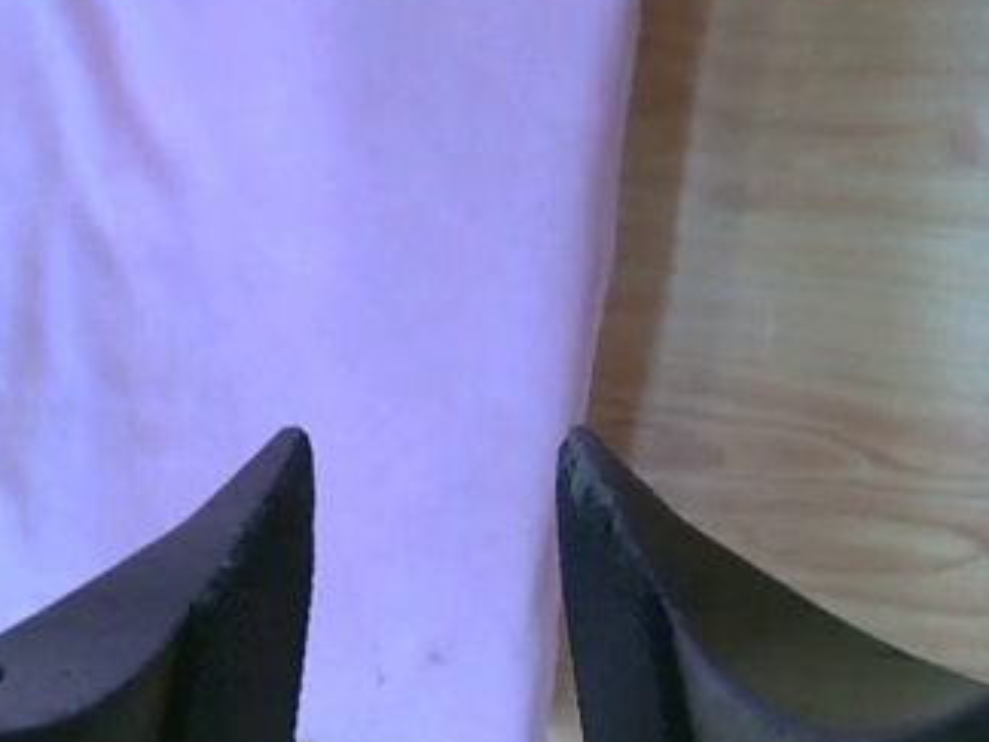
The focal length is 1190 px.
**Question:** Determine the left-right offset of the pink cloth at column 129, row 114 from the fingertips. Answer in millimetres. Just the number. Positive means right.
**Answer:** -61

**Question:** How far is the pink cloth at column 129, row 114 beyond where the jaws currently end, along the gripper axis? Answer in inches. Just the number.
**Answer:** 3.8

